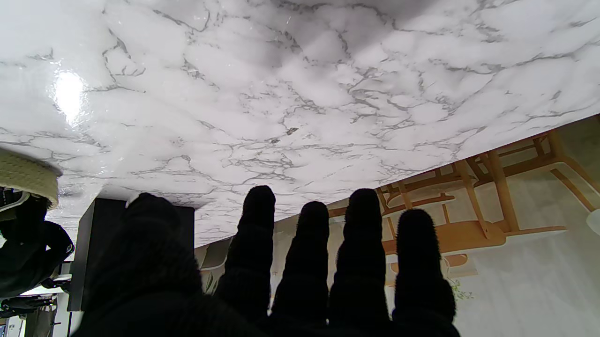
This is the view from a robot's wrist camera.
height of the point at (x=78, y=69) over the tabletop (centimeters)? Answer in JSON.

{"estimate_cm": 0.0}

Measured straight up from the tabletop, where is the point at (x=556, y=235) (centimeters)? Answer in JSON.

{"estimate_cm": 12.8}

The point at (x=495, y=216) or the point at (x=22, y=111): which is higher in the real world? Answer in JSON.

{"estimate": "point at (x=495, y=216)"}

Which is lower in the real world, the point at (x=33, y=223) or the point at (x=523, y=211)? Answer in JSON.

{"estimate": "point at (x=33, y=223)"}

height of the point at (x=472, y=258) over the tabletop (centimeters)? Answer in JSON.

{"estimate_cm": 14.7}

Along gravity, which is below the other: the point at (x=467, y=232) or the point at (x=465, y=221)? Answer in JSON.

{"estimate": "point at (x=465, y=221)"}

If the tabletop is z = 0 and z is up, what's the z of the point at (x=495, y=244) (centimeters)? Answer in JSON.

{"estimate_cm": 12.8}

